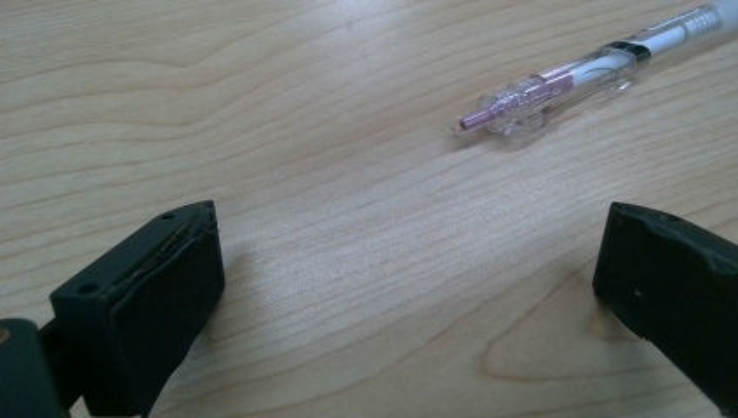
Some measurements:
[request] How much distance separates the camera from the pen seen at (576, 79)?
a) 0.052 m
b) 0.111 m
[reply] b
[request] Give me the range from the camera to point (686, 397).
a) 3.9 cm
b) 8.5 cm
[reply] b
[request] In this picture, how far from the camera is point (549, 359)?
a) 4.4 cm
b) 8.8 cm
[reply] b
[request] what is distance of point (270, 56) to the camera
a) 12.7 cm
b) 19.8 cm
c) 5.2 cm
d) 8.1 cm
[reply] a
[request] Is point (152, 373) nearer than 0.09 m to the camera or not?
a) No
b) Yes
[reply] b
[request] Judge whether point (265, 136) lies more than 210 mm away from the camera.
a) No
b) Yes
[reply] a
